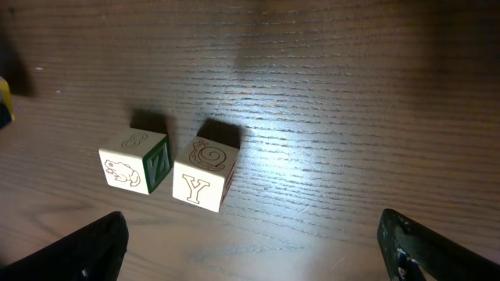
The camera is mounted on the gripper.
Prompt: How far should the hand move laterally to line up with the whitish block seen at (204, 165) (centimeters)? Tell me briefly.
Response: Best guess: 2.4 cm to the left.

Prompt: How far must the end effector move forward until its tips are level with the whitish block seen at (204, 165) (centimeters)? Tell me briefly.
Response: That'd be 5.0 cm.

